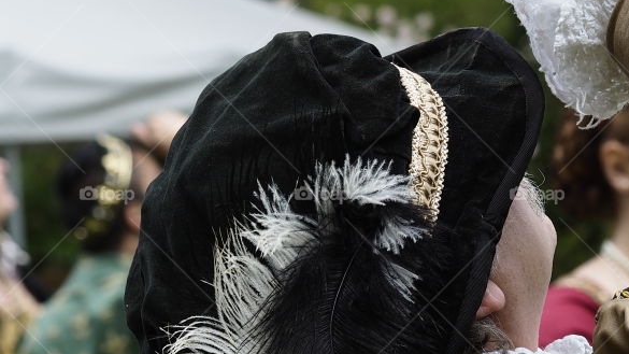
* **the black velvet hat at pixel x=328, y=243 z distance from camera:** 4.5 feet
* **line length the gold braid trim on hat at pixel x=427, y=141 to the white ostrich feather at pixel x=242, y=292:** 0.5 feet
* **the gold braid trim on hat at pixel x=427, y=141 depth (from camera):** 4.6 feet
